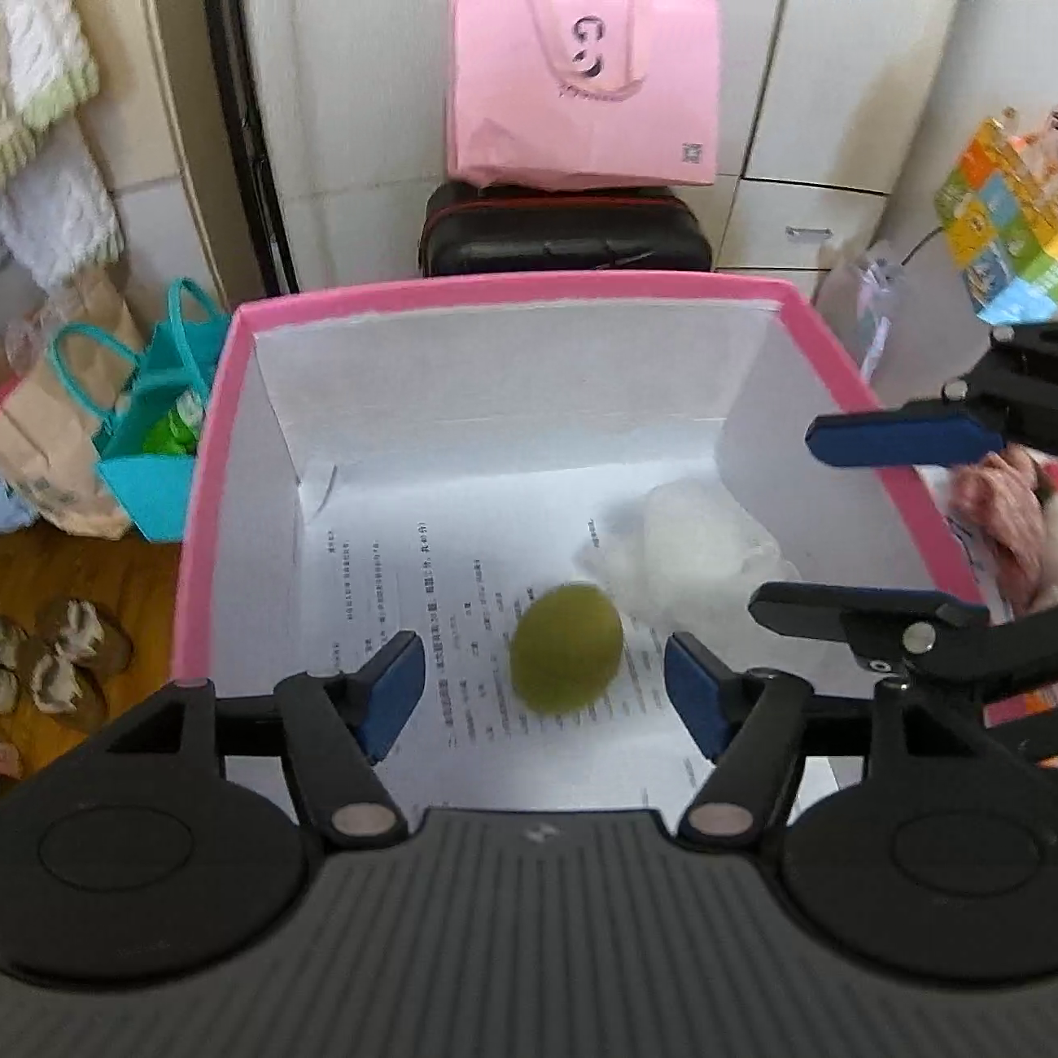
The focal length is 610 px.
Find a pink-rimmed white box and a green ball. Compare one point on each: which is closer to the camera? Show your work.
Pink-rimmed white box: pixel (207, 489), depth ~ 14.3 cm
Green ball: pixel (566, 649), depth ~ 20.0 cm
Depths: 14.3 < 20.0
Closer: pink-rimmed white box
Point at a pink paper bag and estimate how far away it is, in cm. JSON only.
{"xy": [585, 90], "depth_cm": 57.8}
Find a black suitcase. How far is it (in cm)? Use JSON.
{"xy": [565, 233], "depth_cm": 66.0}
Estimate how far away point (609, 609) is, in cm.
20.7
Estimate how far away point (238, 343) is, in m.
0.17
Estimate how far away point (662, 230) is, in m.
0.68
